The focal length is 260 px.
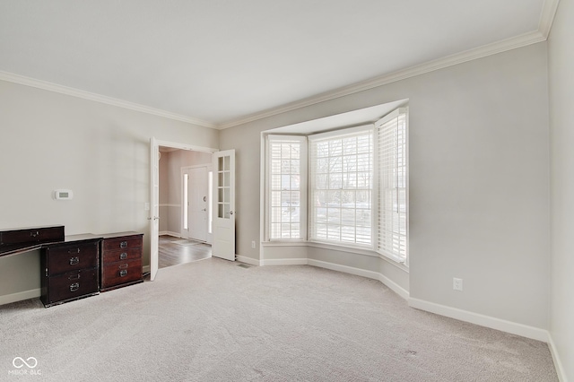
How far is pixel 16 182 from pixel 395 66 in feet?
15.6

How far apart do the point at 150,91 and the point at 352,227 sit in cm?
362

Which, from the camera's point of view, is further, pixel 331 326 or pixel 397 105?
pixel 397 105

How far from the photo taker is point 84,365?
1960 millimetres

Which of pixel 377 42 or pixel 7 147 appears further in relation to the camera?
pixel 7 147

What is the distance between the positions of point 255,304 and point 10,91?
12.9 ft

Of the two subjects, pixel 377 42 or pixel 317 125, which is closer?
pixel 377 42

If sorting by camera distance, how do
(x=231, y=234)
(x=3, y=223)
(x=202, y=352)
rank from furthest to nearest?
(x=231, y=234)
(x=3, y=223)
(x=202, y=352)

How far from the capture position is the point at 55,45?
253cm

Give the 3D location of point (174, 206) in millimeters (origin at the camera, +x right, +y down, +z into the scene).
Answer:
(-3554, 496, 8211)

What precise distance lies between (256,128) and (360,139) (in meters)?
1.91

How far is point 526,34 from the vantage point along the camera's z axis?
92.0 inches

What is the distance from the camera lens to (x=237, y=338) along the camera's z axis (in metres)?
2.34

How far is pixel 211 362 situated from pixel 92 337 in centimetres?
122

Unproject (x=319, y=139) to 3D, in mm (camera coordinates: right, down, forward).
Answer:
(578, -910, 4590)

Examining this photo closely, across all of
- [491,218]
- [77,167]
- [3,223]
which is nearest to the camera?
[491,218]

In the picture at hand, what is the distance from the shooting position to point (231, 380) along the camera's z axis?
1804 millimetres

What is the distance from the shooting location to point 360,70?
308cm

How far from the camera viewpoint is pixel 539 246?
2.31m

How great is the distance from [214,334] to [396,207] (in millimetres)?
2544

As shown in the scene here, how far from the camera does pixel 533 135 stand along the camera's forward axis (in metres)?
2.34

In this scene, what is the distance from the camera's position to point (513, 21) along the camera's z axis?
2.18 meters

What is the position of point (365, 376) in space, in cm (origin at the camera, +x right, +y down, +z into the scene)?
(56, 132, 185)
